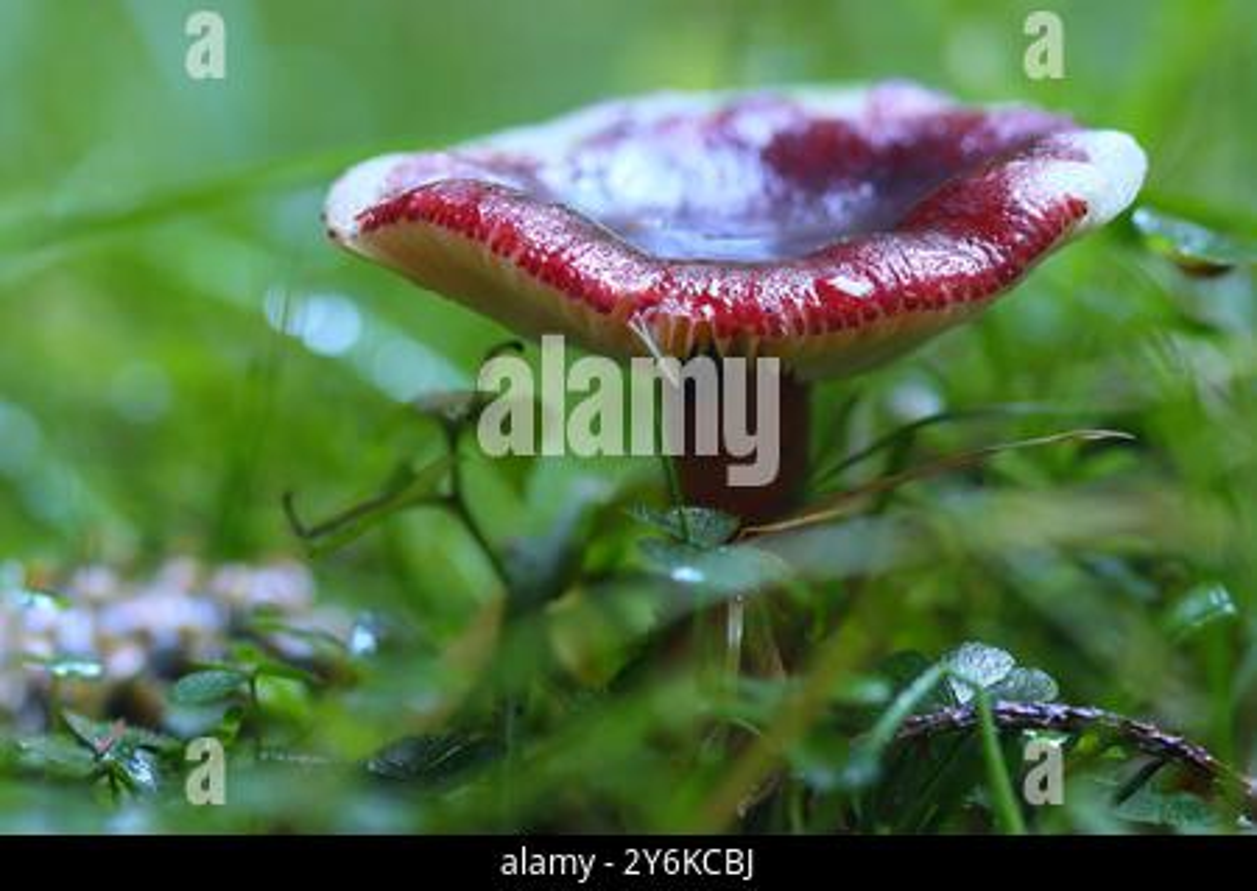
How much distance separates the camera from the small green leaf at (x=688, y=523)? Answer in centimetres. 20.8cm
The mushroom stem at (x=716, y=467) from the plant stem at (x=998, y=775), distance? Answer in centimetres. 5.6cm
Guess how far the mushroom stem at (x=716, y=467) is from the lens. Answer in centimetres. 23.9cm
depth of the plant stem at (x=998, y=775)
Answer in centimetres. 19.3cm
